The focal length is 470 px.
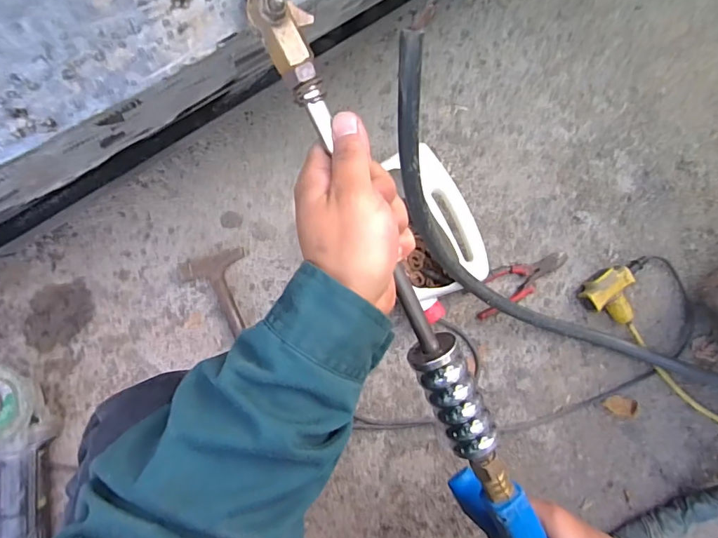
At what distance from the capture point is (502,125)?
79.6 centimetres

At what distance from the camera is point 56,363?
686 millimetres

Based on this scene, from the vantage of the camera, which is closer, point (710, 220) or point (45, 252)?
point (45, 252)

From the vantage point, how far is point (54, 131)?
0.944 feet

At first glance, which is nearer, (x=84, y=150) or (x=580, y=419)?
(x=84, y=150)

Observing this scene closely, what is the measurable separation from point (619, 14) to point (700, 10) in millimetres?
170

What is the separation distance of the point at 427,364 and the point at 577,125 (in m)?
0.642

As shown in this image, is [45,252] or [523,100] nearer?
[45,252]

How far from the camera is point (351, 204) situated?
0.272 metres

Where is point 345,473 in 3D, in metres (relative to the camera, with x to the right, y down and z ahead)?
(-0.018, 0.309, 0.684)

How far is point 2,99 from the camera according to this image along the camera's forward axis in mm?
257

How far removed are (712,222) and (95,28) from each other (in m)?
0.932

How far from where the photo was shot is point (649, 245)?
782 mm

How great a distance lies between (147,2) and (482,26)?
703mm

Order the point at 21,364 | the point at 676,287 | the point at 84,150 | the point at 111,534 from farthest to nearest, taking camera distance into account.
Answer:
the point at 676,287, the point at 21,364, the point at 84,150, the point at 111,534

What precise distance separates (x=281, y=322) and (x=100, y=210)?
1.886ft

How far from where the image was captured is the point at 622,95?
82.6 cm

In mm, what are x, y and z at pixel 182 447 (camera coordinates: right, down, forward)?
(-97, 100, 260)

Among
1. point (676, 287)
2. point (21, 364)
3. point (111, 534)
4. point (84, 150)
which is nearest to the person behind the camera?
point (111, 534)

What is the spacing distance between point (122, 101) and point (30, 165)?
7.0 cm

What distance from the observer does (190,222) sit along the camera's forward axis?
0.724 meters

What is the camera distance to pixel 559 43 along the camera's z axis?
0.827m

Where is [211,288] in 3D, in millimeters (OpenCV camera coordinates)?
(-216, 31, 704)
